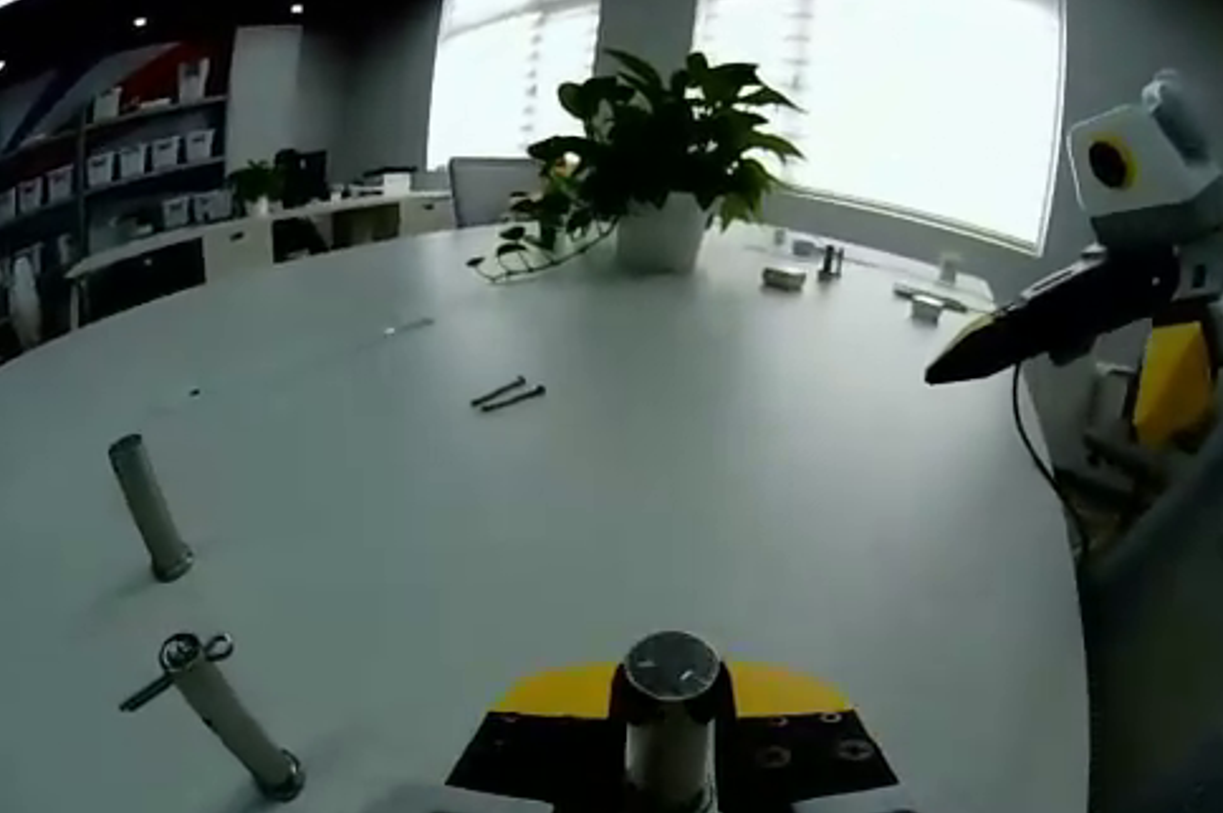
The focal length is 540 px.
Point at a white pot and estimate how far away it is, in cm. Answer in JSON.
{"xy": [660, 233], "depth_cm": 76.4}
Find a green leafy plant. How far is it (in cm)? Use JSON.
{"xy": [665, 119], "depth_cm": 71.0}
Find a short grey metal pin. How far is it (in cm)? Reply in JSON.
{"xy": [670, 725], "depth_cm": 9.8}
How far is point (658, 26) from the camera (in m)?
2.195
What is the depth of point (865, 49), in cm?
178.1
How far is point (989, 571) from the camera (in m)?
0.229
